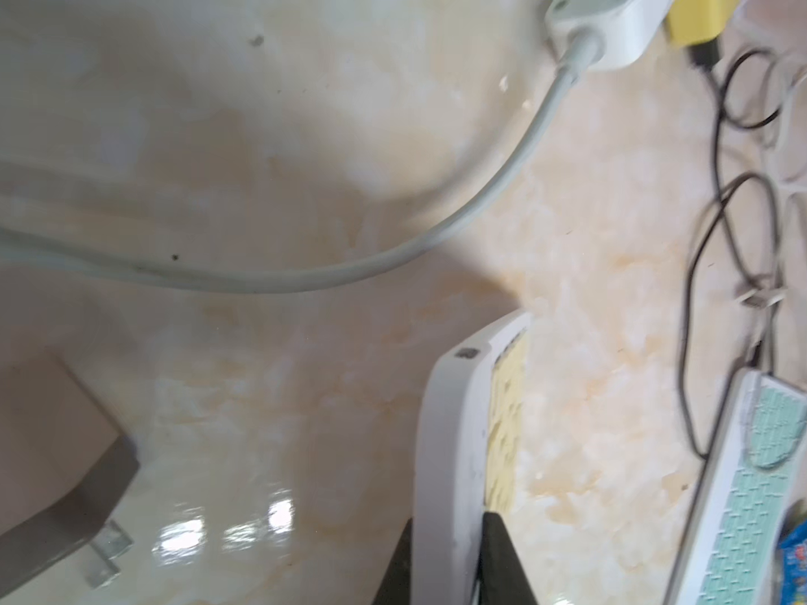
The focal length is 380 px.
Suppose you drive the end effector forward by 2 in. Would you still come up short of the white plug near [623, 22]? True or false?
True.

Which side of the fingers is the white plug near [623, 22] on, and how far over? A rough figure will do.
Right 3 in.

Please tell me if, in the camera image, the end effector must shift up or down to be aimed at the white plug near [623, 22].
Up.

